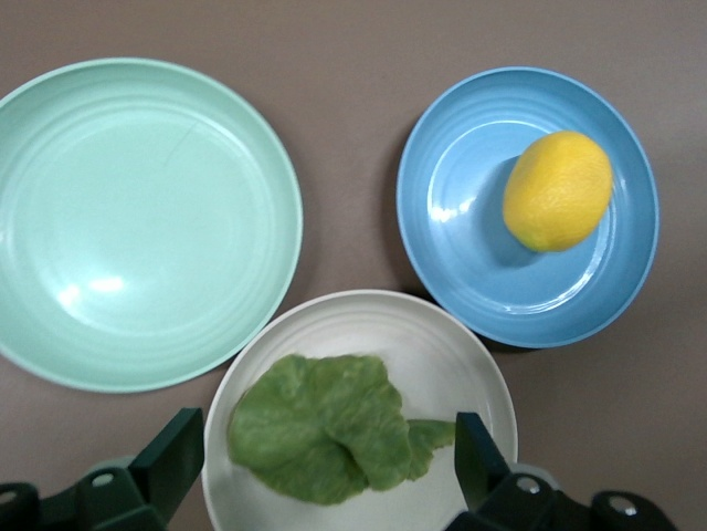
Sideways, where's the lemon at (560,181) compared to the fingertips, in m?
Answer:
0.133 m right
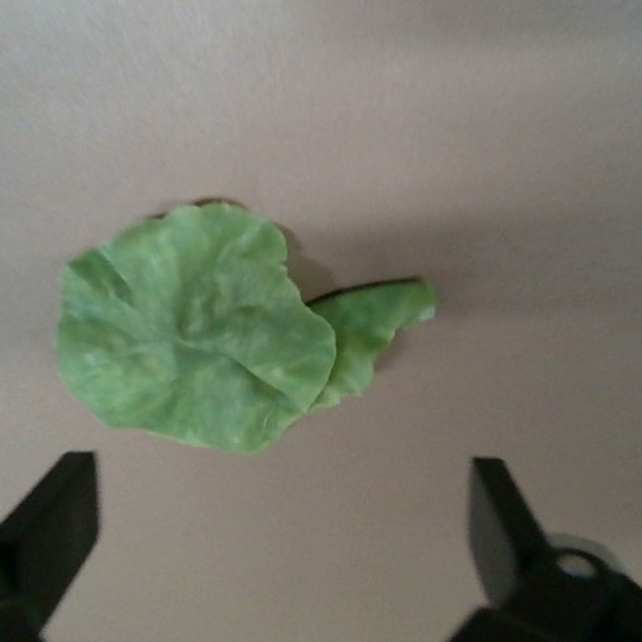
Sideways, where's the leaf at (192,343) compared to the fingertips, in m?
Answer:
0.042 m left
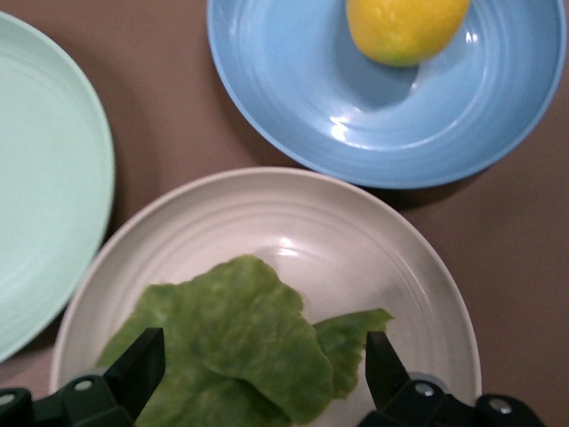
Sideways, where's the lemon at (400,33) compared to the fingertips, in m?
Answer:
0.064 m right
